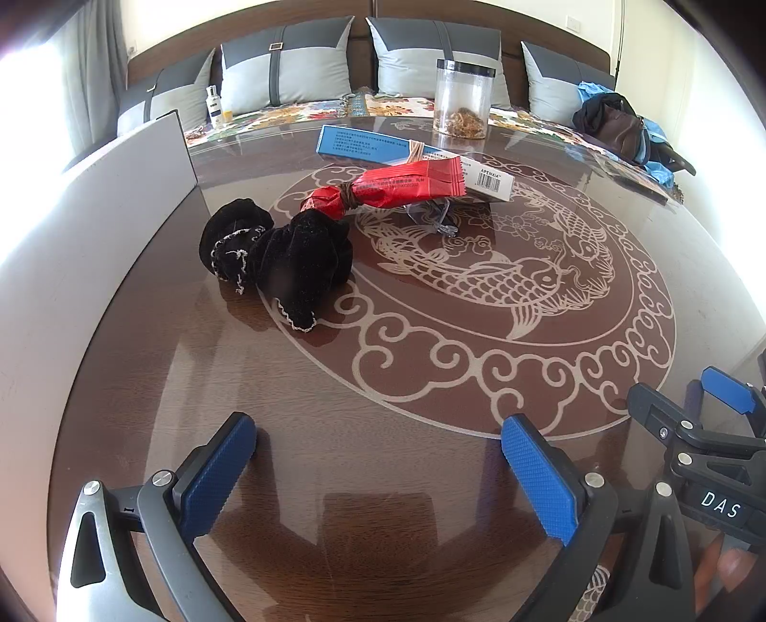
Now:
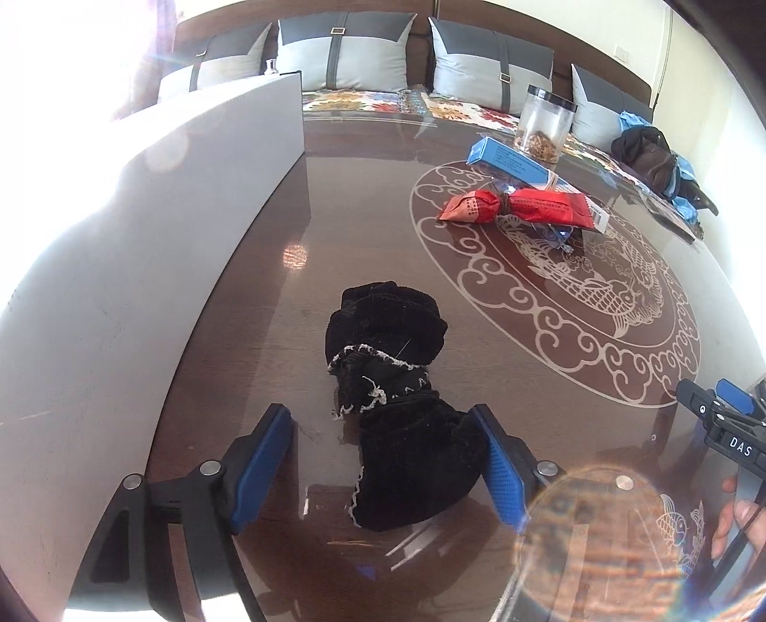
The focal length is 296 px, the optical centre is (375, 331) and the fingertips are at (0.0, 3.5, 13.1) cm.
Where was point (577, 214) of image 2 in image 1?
[439, 182]
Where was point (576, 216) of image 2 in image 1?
[436, 185]
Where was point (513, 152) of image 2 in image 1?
[360, 134]
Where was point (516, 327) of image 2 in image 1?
[330, 349]
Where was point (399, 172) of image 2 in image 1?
[273, 185]
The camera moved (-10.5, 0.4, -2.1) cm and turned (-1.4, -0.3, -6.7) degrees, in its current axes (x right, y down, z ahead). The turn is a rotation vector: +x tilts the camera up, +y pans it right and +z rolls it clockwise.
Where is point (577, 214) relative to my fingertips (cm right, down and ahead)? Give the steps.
Same point in image 1: (439, 182)
Lens distortion: too large to triangulate
Depth ~ 17.0 cm
Right of the camera ~ 15.1 cm
Down from the camera ~ -8.8 cm
Offset = (right, down, depth) - fingertips = (15.1, -8.8, 17.0) - (0.0, 3.5, 13.1) = (15.1, -12.3, 3.9) cm
Between the fingers? no
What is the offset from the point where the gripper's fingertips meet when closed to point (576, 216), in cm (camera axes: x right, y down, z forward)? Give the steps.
Same point in image 1: (436, 185)
Lens distortion: too large to triangulate
Depth ~ 17.0 cm
Right of the camera ~ 15.0 cm
Down from the camera ~ -8.6 cm
Offset = (right, down, depth) - fingertips = (15.0, -8.6, 17.0) - (0.0, 3.5, 13.1) = (15.0, -12.1, 3.9) cm
Between the fingers? no
